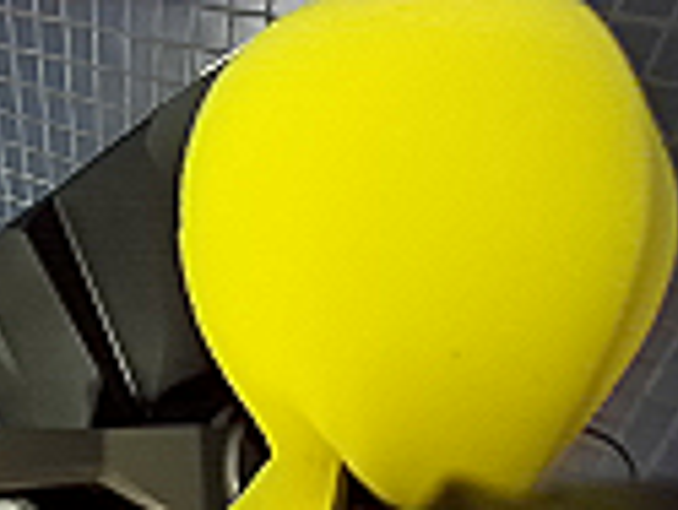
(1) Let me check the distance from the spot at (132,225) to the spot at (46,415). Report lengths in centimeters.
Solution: Best guess: 27.3 cm.
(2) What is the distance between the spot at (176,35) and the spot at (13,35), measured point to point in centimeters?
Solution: Approximately 28.5 cm.
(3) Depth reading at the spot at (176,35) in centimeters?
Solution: The camera is 62.7 cm from the spot at (176,35).
